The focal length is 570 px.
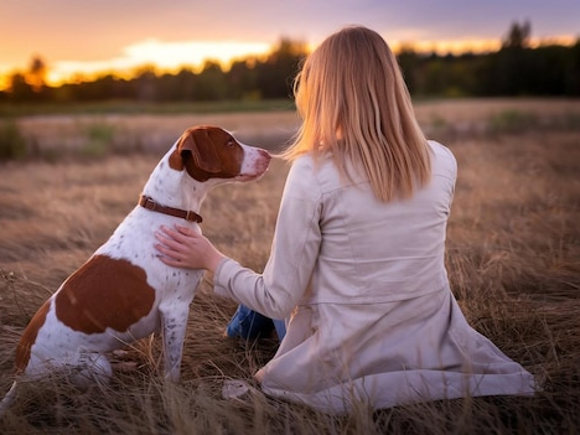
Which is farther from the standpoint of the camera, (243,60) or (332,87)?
(243,60)

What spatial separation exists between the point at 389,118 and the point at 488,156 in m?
10.4

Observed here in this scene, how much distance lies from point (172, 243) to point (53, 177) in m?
9.04

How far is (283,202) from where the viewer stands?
97.8 inches

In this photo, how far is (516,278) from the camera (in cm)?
465

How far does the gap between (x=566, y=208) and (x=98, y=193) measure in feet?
22.2

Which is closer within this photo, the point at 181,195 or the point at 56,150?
the point at 181,195

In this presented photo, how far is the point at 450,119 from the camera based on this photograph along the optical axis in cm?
2402

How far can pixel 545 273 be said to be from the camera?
4730 millimetres

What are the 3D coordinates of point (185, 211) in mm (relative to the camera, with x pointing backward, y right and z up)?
(-3181, -593, 35)

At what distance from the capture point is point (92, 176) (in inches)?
446

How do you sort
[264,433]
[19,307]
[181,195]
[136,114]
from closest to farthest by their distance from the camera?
[264,433] → [181,195] → [19,307] → [136,114]

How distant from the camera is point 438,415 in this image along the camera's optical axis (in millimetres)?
2537

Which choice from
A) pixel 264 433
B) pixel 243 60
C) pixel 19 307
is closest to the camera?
pixel 264 433

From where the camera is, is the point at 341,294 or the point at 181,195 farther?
the point at 181,195

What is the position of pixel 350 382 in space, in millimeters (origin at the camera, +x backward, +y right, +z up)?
(-2550, 266, -734)

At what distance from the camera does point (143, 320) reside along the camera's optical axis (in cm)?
311

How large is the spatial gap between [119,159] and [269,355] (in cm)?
1102

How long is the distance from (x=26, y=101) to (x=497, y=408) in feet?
69.2

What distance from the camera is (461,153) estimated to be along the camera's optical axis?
13258 millimetres

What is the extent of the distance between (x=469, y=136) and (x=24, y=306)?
50.9ft

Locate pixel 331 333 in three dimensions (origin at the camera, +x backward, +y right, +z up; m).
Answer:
(-2.60, 0.19, -0.53)

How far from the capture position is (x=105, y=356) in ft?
10.4
